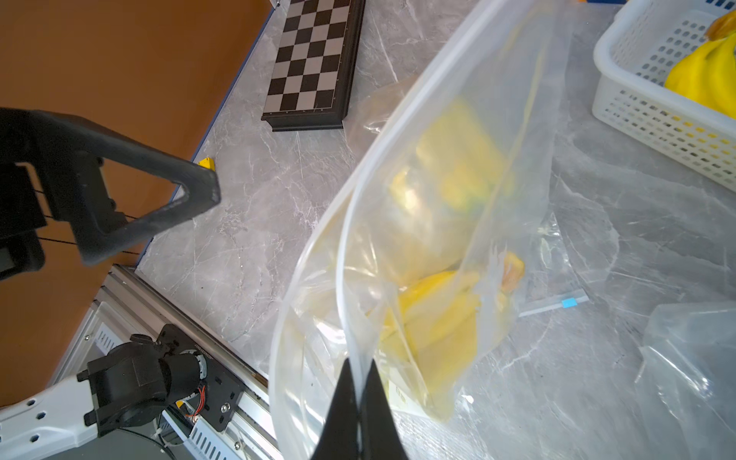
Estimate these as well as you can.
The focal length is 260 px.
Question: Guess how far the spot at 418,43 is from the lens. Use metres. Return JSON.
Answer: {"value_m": 0.485}

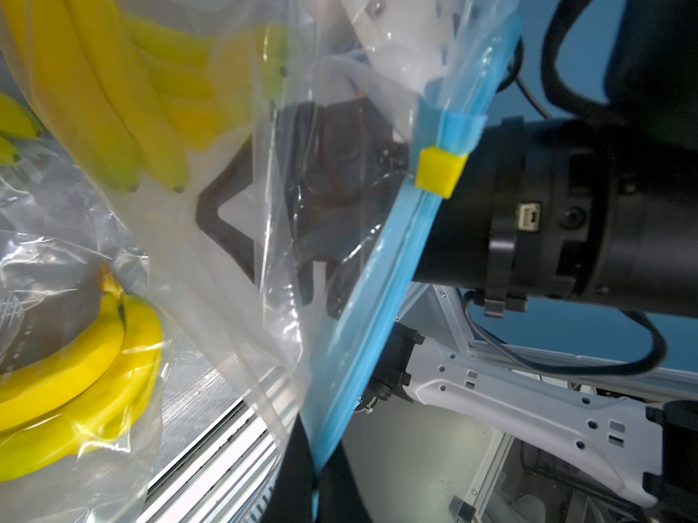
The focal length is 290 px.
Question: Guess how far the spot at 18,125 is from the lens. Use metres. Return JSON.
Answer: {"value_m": 0.222}

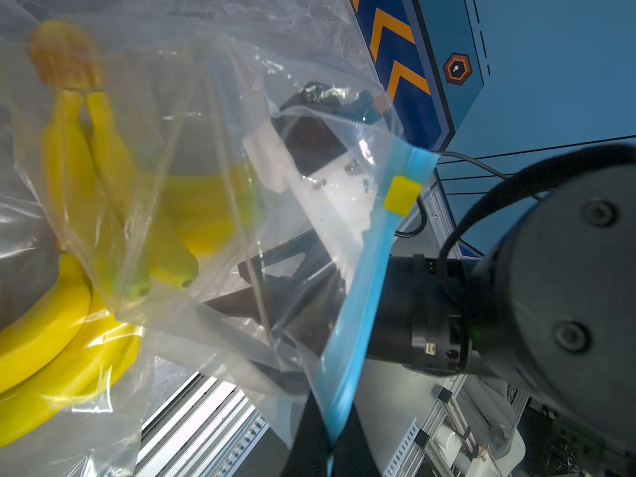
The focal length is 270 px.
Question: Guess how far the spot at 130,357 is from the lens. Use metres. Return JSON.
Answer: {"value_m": 0.280}

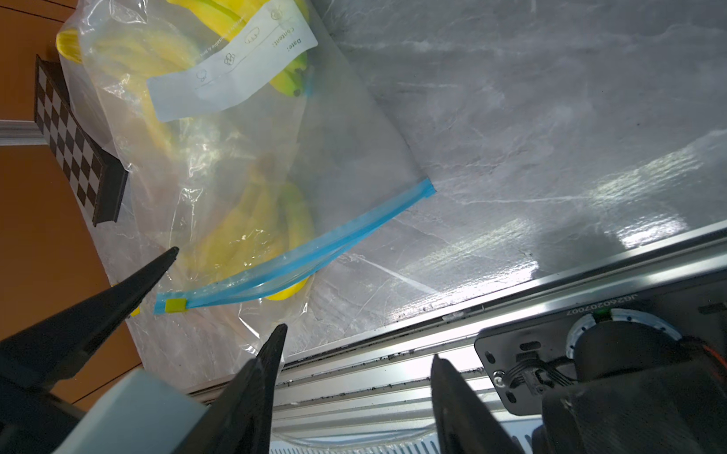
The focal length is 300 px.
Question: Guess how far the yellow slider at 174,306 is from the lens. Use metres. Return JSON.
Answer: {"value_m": 0.210}

